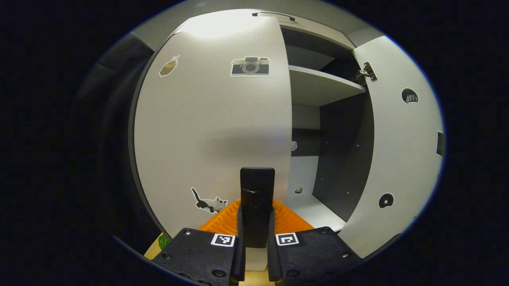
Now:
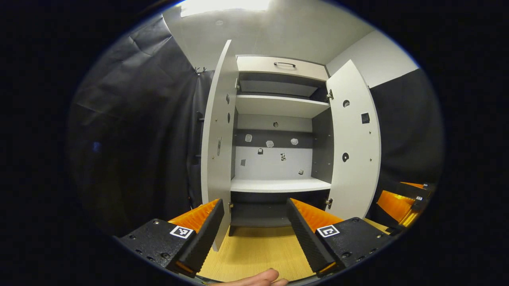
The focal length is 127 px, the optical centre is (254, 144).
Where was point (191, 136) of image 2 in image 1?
hidden
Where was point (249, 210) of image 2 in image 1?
hidden
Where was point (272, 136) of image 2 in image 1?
hidden
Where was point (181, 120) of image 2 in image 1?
hidden
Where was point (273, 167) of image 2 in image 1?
hidden
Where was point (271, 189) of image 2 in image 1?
hidden
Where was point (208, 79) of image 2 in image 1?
hidden
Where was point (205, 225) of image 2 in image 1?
on the gripper
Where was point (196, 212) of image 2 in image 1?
on the gripper
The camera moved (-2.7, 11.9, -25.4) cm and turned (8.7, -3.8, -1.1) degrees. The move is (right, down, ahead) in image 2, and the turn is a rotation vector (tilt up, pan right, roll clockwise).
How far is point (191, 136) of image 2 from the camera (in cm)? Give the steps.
In image 1: hidden, so can't triangulate
Estimated depth ≈ 90.2 cm
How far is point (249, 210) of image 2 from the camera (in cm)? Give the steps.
In image 1: hidden, so can't triangulate
Estimated depth ≈ 63.5 cm
